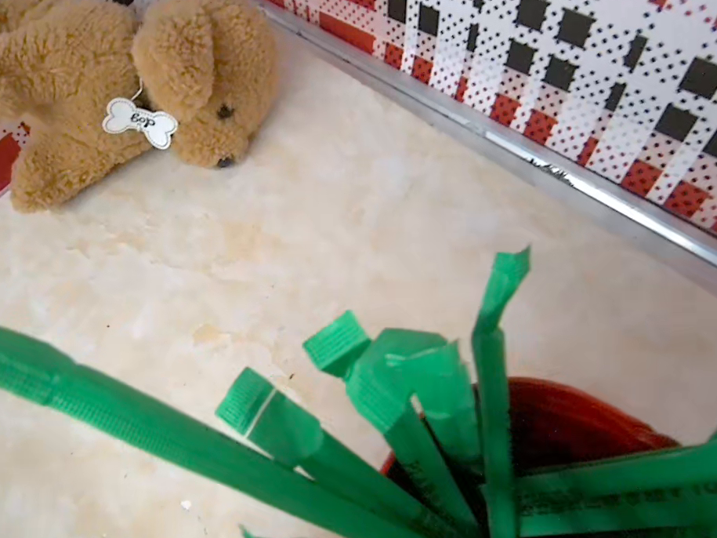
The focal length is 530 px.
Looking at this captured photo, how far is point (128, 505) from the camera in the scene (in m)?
0.301

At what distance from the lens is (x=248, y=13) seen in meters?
0.384

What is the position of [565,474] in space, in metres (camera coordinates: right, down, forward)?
(0.064, 0.062, 0.180)

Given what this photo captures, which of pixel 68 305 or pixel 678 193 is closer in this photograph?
pixel 68 305

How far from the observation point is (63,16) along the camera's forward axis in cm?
36.1

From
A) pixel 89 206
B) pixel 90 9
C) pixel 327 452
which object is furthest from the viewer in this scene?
pixel 89 206

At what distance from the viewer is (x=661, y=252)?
15.73 inches

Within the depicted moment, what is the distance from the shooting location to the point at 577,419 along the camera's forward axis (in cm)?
18.5

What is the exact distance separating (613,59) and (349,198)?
18.2 cm

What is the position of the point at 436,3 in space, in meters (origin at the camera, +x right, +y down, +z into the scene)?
(0.053, -0.184, 0.448)

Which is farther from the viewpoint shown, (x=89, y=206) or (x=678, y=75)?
(x=89, y=206)

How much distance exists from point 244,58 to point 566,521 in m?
0.329

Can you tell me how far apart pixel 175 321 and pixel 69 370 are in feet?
0.970

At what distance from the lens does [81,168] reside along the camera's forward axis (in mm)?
399

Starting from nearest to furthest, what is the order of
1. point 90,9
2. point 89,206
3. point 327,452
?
point 327,452
point 90,9
point 89,206

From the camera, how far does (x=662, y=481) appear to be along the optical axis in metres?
0.155

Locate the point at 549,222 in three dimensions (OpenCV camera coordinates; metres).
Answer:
(0.125, -0.026, 0.402)

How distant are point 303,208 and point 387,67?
0.556 ft

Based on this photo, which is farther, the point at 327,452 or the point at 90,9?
the point at 90,9

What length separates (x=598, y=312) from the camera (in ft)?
1.200

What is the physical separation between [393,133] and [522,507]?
307 millimetres

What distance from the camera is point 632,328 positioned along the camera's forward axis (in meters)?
0.360

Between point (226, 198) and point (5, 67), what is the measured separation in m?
0.175
